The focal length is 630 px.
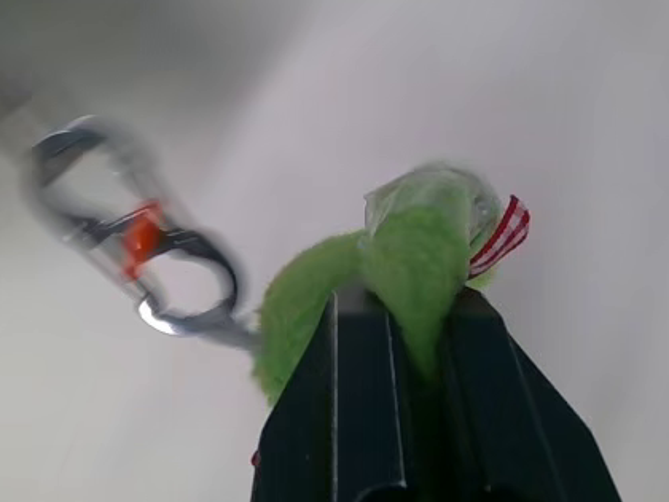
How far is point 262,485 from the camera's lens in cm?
6.1

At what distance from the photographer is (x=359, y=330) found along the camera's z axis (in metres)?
0.072

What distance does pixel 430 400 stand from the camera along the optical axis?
72 mm

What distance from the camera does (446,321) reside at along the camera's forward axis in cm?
7.4

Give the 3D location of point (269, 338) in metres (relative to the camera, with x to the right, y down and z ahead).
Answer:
(-0.011, 0.015, 0.109)

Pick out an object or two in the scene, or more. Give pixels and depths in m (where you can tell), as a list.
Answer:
- green plush keychain [391,276]: 0.077 m
- silver clasp [136,238]

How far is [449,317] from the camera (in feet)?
0.243

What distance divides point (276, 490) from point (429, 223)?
3.7 centimetres

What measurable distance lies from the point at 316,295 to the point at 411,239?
27 millimetres

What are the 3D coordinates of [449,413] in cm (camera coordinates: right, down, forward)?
(1.2, 1.7, 6.6)

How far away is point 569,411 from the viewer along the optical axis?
0.067 m

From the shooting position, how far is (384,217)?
82 millimetres

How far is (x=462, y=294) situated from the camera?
79mm
